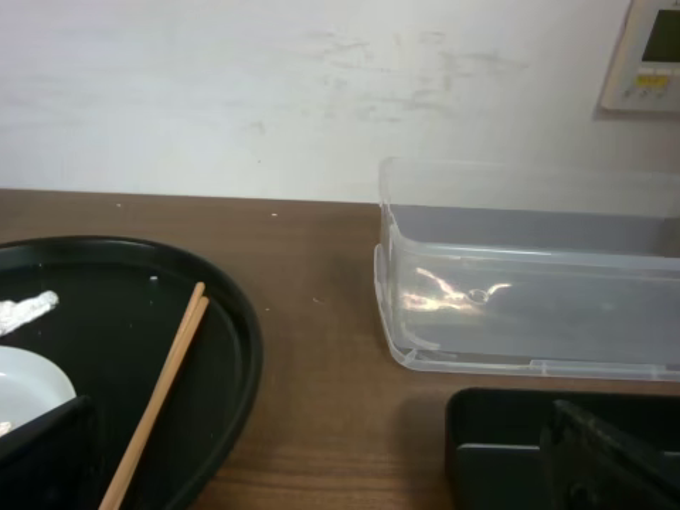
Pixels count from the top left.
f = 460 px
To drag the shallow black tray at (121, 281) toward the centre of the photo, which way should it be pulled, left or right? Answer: Right
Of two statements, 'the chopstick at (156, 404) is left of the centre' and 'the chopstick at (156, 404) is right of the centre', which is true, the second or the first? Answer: The first
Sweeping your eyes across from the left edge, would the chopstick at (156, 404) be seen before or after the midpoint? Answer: Before
